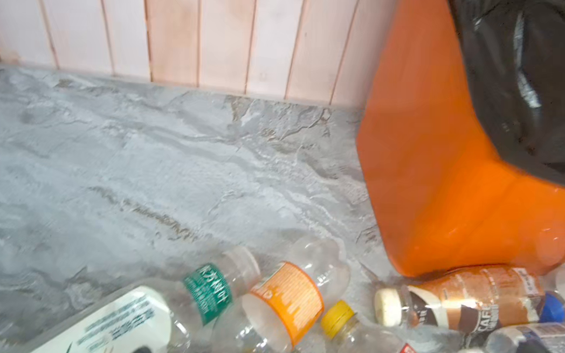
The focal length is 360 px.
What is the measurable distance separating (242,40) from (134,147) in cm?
20.6

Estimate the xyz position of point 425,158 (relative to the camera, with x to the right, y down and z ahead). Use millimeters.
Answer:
(137, -16, 327)

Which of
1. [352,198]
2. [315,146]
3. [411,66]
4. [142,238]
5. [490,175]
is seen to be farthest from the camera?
[315,146]

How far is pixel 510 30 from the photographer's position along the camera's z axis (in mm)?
207

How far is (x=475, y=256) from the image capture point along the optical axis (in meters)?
0.352

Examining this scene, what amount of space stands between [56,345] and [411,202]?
295 millimetres

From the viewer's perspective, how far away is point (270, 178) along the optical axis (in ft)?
1.501

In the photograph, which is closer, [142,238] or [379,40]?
[142,238]

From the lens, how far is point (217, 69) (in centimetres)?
56.2

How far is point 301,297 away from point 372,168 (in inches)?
8.28

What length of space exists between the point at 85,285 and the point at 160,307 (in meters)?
0.103

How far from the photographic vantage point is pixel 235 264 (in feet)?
1.059

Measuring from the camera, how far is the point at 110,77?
56.4 cm

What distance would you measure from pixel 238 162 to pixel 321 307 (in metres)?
0.215

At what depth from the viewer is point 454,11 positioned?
0.837 feet

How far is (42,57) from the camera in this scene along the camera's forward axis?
544 millimetres

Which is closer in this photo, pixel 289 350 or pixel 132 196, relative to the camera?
pixel 289 350

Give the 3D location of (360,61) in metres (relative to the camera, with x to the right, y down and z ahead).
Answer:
(0.127, -0.172, 0.559)

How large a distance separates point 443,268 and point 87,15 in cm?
52.9

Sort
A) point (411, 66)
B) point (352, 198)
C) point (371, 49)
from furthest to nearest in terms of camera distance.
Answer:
point (371, 49), point (352, 198), point (411, 66)

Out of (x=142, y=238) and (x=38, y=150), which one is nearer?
(x=142, y=238)

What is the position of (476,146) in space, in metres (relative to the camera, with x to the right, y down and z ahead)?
(0.149, -0.021, 0.258)

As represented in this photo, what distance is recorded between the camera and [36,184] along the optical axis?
40.8 centimetres
